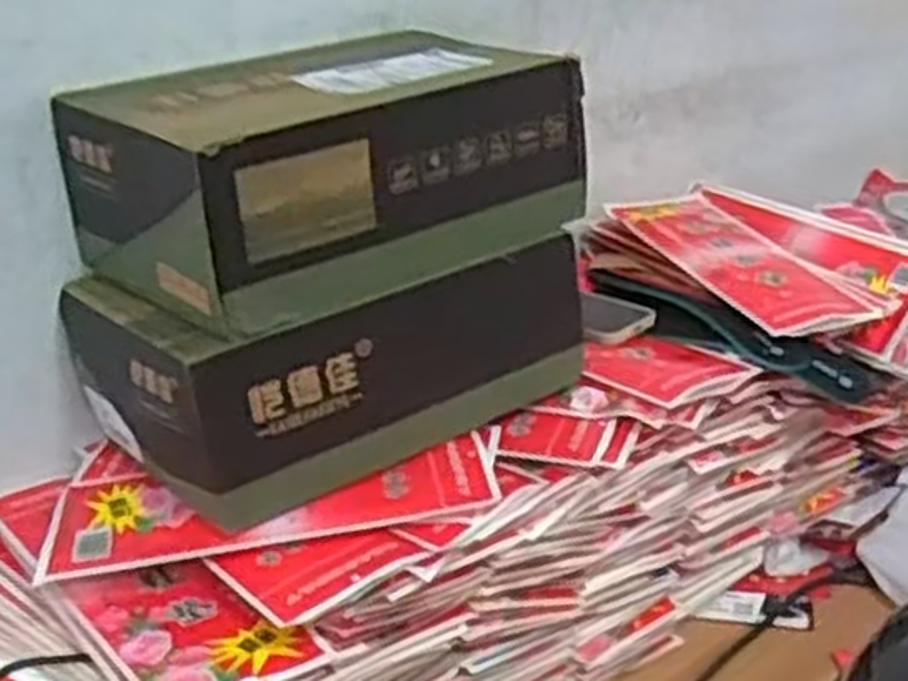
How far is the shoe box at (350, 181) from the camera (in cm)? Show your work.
Edges: (73, 229), (586, 134)
Physical size ≈ 37.6 cm
Apparent size = √((586 − 73)² + (229 − 134)²) = 522 px
Focal length ≈ 1200 px
Distance = focal length × physical size ÷ apparent size = 1200 × 37.6 ÷ 522 = 86.4 cm
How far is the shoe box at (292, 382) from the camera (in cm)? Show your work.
Edges: (79, 379), (584, 330)
Physical size ≈ 38.0 cm
Apparent size = √((584 − 79)² + (379 − 330)²) = 507 px
Distance = focal length × physical size ÷ apparent size = 1200 × 38.0 ÷ 507 = 89.9 cm
